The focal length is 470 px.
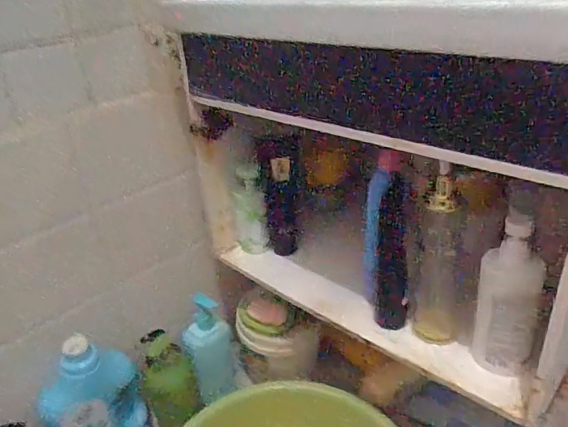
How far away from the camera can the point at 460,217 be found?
56.1 cm

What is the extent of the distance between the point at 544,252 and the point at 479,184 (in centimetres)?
9.9

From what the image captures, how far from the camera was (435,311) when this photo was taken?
62.4 cm

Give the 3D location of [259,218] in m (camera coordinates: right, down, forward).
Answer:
(-0.045, 0.010, 0.832)

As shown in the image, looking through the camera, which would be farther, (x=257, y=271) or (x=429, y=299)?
(x=257, y=271)

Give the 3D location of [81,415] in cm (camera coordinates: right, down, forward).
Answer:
(-32.1, 32.1, 73.9)

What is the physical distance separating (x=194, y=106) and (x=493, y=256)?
48.6 centimetres

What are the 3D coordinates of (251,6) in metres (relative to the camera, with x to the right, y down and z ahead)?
(-0.049, -0.310, 0.696)

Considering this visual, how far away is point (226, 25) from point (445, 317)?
518 millimetres

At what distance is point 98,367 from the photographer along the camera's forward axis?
2.510ft

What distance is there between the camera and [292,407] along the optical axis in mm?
819

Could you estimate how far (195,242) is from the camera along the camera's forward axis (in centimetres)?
90.4

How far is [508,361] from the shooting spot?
53.0 cm

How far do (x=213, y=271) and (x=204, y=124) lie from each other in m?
0.292

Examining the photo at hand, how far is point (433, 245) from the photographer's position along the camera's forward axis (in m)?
0.598

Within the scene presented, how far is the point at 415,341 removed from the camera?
0.640 metres

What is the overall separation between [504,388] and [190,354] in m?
0.559

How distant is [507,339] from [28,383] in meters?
0.648

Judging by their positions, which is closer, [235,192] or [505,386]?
[505,386]

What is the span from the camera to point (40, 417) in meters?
0.691

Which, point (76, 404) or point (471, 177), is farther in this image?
point (76, 404)

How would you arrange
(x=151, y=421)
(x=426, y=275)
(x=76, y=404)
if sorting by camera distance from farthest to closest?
(x=151, y=421)
(x=76, y=404)
(x=426, y=275)

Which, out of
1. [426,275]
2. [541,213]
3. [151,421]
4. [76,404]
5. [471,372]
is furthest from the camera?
[151,421]
